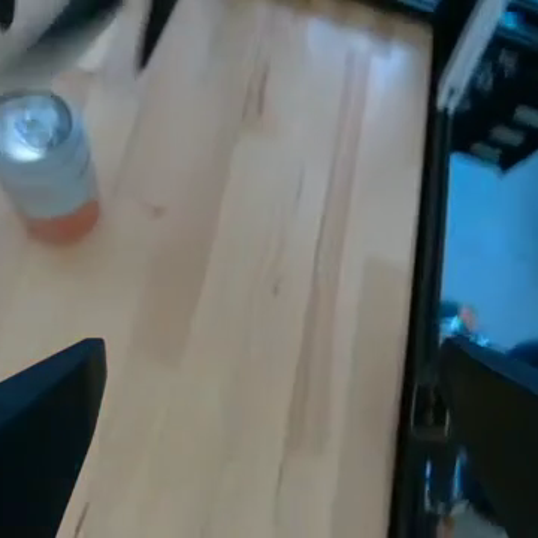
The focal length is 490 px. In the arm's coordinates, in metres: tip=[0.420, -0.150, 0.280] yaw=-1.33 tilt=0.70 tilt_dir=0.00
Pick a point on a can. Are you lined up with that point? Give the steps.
Can: pixel (36, 156)
Going straight down, the gripper lands at: (165, 414)
Gap right in the image ≈ -0.093 m
Gap up in the image ≈ 0.143 m
Image right, in the arm's axes = (cos(yaw), sin(yaw)) = (cos(-1.33), sin(-1.33)) = (0.238, -0.971)
Image up, in the arm's axes = (-sin(yaw), cos(yaw)) = (0.971, 0.238)
Move = gap right × image right + gap up × image up = -0.093 × (0.238, -0.971) + 0.143 × (0.971, 0.238) = (0.117, 0.124) m
New position = tip + move = (0.420, -0.150) + (0.117, 0.124) = (0.537, -0.026) m
Length of the move = √(0.117² + 0.124²) = 0.170 m
Lined up (within 0.02 m)? 0.170 ≥ 0.02, so no
